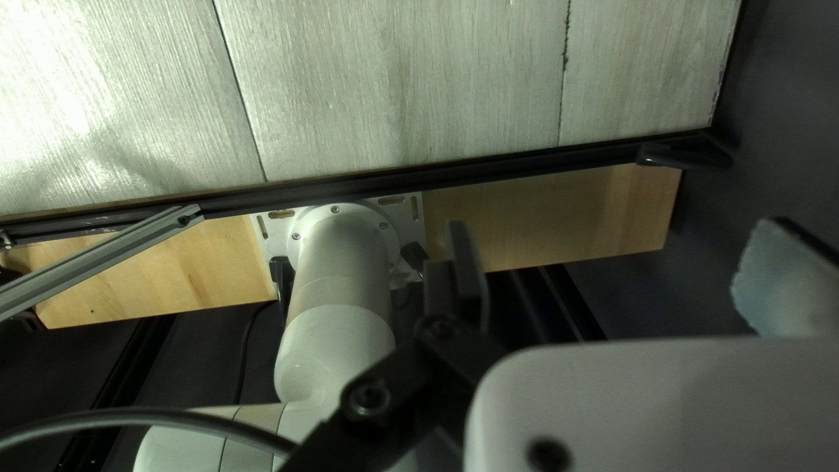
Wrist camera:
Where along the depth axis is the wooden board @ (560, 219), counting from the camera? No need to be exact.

54 centimetres

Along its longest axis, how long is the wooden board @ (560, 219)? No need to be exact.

29 centimetres

